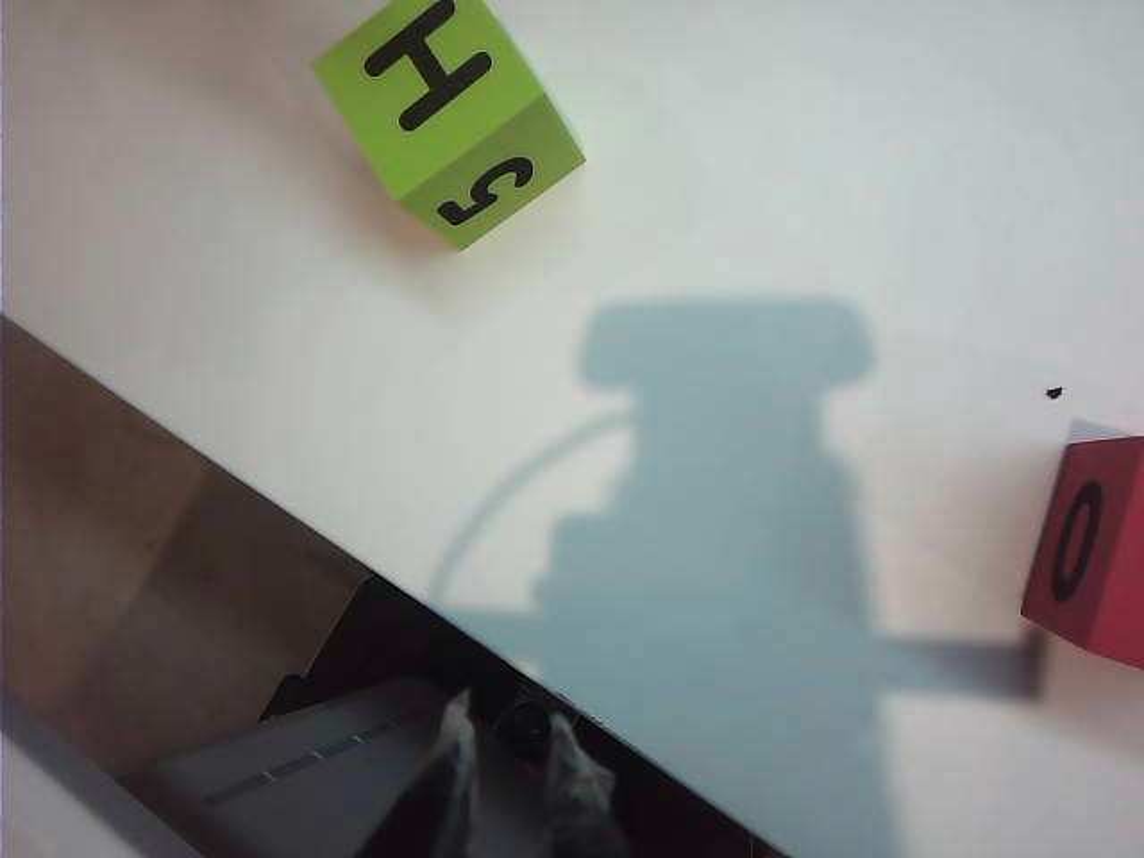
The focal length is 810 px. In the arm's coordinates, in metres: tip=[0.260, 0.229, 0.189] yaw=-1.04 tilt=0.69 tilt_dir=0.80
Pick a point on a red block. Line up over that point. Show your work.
Red block: pixel (1085, 580)
Spot straight below the gripper: (670, 607)
Gap right in the image: about 0.101 m
Gap up in the image: about 0.015 m
Image right, in the arm's axes = (cos(yaw), sin(yaw)) = (cos(-1.04), sin(-1.04)) = (0.506, -0.862)
Image up, in the arm's axes = (-sin(yaw), cos(yaw)) = (0.862, 0.506)
Move = gap right * image right + gap up * image up = 0.101 * (0.506, -0.862) + 0.015 * (0.862, 0.506) = (0.064, -0.079) m
Goal = tip + move = (0.260, 0.229) + (0.064, -0.079) = (0.324, 0.150) m
Distance to move = sqrt(0.064^2 + (-0.079)^2) = 0.102 m
Already lined up (within 0.02 m)? 0.102 >= 0.02, so no
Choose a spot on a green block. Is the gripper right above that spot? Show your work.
Green block: pixel (462, 134)
Spot straight below the gripper: (670, 607)
Gap right in the image: about -0.051 m
Gap up in the image: about 0.131 m
Image right, in the arm's axes = (cos(yaw), sin(yaw)) = (cos(-1.04), sin(-1.04)) = (0.506, -0.862)
Image up, in the arm's axes = (-sin(yaw), cos(yaw)) = (0.862, 0.506)
Move = gap right * image right + gap up * image up = -0.051 * (0.506, -0.862) + 0.131 * (0.862, 0.506) = (0.087, 0.110) m
Goal = tip + move = (0.260, 0.229) + (0.087, 0.110) = (0.347, 0.339) m
Distance to move = sqrt(0.087^2 + 0.110^2) = 0.140 m
Lined up (within 0.02 m)? 0.140 >= 0.02, so no
